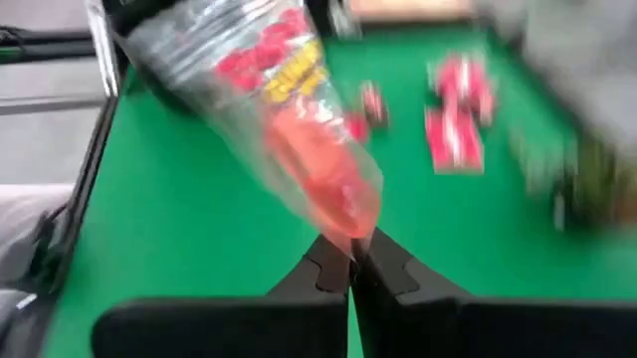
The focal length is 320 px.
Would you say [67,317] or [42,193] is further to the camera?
[42,193]

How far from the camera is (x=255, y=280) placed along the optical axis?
35.9 cm

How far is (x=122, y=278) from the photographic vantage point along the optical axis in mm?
356

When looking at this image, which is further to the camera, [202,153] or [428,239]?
[202,153]

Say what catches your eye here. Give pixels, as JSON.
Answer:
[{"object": "clear-wrapped candy", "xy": [298, 109]}, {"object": "clear wrapper", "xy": [347, 231]}]

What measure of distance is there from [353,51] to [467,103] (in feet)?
0.79

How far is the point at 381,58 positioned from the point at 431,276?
613 mm

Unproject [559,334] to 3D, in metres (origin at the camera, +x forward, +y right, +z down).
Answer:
(0.036, 0.027, 0.017)

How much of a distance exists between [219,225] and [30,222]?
477 millimetres

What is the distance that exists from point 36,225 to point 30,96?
190.3 cm

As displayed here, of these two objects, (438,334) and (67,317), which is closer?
(438,334)

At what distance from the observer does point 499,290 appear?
0.36 meters

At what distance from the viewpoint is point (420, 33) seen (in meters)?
0.67

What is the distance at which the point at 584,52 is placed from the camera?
83.10 inches

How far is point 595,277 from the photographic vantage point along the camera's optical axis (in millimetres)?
369

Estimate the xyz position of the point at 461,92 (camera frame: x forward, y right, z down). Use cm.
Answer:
(51.0, 22.8, -13.4)

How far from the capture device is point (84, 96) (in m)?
1.73

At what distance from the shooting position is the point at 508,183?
17.60 inches
